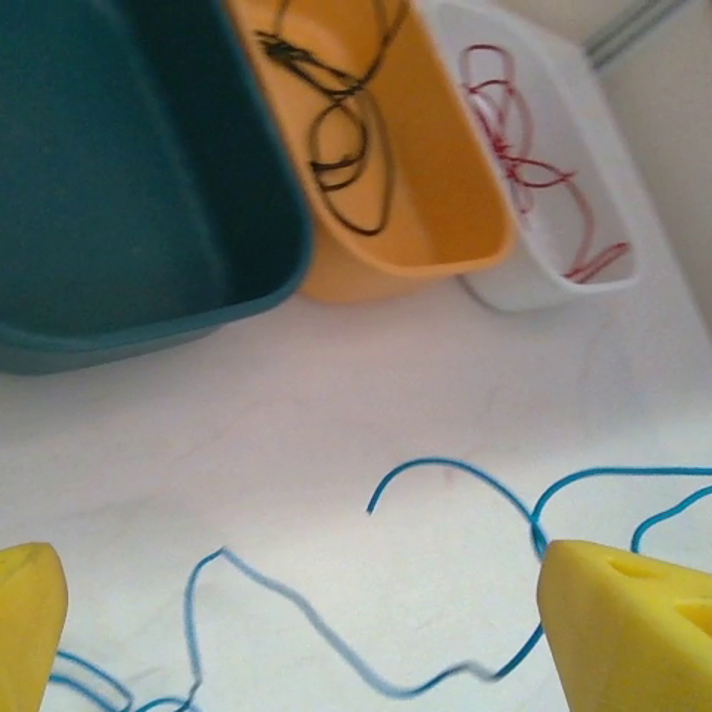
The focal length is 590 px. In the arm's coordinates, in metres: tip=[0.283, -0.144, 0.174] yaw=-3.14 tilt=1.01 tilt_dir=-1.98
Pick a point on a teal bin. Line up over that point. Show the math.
Teal bin: pixel (114, 334)
Going straight down, the gripper lands at: (69, 605)
Gap right in the image: about -0.013 m (as if seen from straight overhead; perspective puts the point's pixel right of the landing spot)
Gap up in the image: about 0.081 m
Image right, in the arm's axes = (cos(yaw), sin(yaw)) = (cos(-3.14), sin(-3.14)) = (-1.000, -0.002)
Image up, in the arm's axes = (-sin(yaw), cos(yaw)) = (0.002, -1.000)
Move = gap right * image right + gap up * image up = -0.013 * (-1.000, -0.002) + 0.081 * (0.002, -1.000) = (0.013, -0.081) m
New position = tip + move = (0.283, -0.144) + (0.013, -0.081) = (0.296, -0.225) m
Length of the move = sqrt(0.013^2 + (-0.081)^2) = 0.082 m
Lined up already (within 0.02 m)? 0.082 >= 0.02, so no
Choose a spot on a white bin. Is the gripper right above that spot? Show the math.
White bin: pixel (528, 284)
Going straight down, the gripper lands at: (69, 605)
Gap right in the image: about 0.253 m
Gap up in the image: about 0.197 m
Image right, in the arm's axes = (cos(yaw), sin(yaw)) = (cos(-3.14), sin(-3.14)) = (-1.000, -0.002)
Image up, in the arm's axes = (-sin(yaw), cos(yaw)) = (0.002, -1.000)
Move = gap right * image right + gap up * image up = 0.253 * (-1.000, -0.002) + 0.197 * (0.002, -1.000) = (-0.253, -0.198) m
New position = tip + move = (0.283, -0.144) + (-0.253, -0.198) = (0.030, -0.342) m
Length of the move = sqrt((-0.253)^2 + (-0.198)^2) = 0.321 m
Lined up (within 0.02 m)? 0.321 >= 0.02, so no
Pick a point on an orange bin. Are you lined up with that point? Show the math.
Orange bin: pixel (447, 195)
Going straight down, the gripper lands at: (69, 605)
Gap right in the image: about 0.199 m
Gap up in the image: about 0.256 m
Image right, in the arm's axes = (cos(yaw), sin(yaw)) = (cos(-3.14), sin(-3.14)) = (-1.000, -0.002)
Image up, in the arm's axes = (-sin(yaw), cos(yaw)) = (0.002, -1.000)
Move = gap right * image right + gap up * image up = 0.199 * (-1.000, -0.002) + 0.256 * (0.002, -1.000) = (-0.198, -0.256) m
New position = tip + move = (0.283, -0.144) + (-0.198, -0.256) = (0.085, -0.400) m
Length of the move = sqrt((-0.198)^2 + (-0.256)^2) = 0.324 m
Lined up (within 0.02 m)? 0.324 >= 0.02, so no
